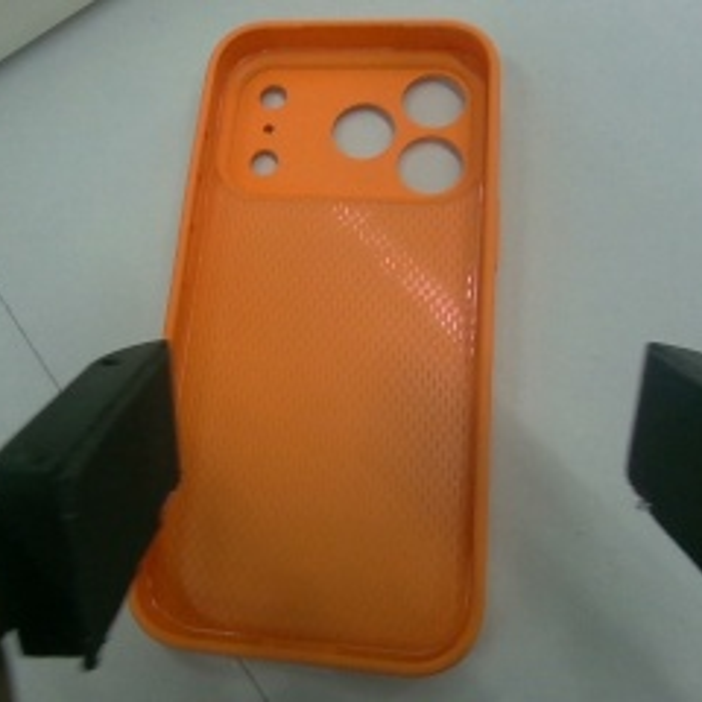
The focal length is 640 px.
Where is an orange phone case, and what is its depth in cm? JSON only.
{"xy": [314, 563], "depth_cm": 14.0}
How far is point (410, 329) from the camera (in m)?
0.152
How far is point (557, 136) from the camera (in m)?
0.164
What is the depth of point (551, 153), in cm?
16.2
